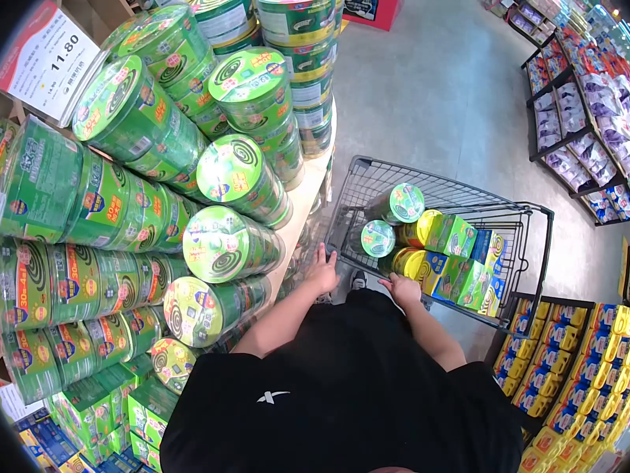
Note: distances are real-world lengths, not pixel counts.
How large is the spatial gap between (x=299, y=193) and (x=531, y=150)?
2.06 metres

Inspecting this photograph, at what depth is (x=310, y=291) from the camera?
1.828 feet

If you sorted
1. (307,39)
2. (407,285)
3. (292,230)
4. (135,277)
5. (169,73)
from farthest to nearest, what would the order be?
(292,230), (407,285), (135,277), (307,39), (169,73)

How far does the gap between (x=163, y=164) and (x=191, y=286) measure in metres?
0.22

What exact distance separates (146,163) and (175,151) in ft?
0.17

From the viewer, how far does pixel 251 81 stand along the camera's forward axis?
1.045ft

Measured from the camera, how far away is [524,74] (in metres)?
1.38

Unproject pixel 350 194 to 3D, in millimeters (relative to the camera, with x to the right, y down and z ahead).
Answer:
(155, -183, 1039)

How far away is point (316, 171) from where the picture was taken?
81.3 cm

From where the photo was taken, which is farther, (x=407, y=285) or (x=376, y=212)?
(x=376, y=212)

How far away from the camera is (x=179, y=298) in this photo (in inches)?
15.44

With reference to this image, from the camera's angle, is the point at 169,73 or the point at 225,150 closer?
the point at 169,73

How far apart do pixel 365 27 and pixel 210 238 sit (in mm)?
2130

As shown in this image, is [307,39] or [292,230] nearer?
[307,39]

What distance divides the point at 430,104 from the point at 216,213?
1.79 metres

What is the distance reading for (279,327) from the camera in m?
0.43

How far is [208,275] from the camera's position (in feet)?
1.30

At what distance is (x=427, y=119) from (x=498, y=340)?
169.1 centimetres

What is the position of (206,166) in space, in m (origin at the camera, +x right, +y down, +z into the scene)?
(-0.205, -0.131, 0.410)

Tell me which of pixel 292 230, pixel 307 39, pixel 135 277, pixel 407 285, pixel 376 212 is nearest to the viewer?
pixel 307 39

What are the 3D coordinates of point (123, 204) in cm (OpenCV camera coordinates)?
(-27.3, -4.5, 26.0)

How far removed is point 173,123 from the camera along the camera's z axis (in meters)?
0.30

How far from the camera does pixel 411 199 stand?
0.76 m
